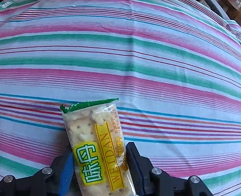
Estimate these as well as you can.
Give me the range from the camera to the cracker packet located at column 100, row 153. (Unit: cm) Around 9.9 cm.
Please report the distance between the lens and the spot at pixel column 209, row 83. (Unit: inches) It's 6.8 in away.
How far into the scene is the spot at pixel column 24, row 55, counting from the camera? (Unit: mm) The depth is 150 mm.
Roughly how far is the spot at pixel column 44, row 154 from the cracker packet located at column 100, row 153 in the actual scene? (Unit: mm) Estimated: 64 mm.
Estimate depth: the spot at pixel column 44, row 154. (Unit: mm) Looks like 112 mm.
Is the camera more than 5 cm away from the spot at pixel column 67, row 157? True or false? True.
